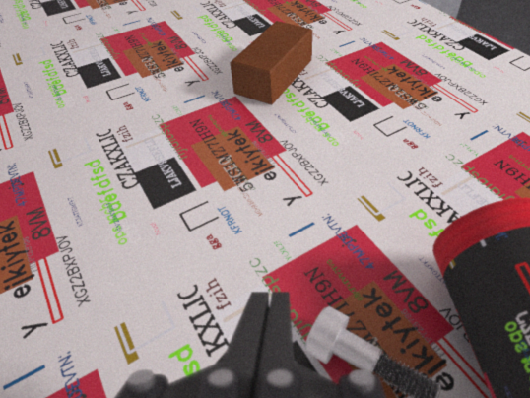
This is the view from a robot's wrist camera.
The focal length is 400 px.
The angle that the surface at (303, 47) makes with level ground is 89 deg.
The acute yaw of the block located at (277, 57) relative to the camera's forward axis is 33 deg.
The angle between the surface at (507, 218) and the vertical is 76 deg.
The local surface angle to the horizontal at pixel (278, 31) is 0 deg.
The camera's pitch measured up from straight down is 41 deg.
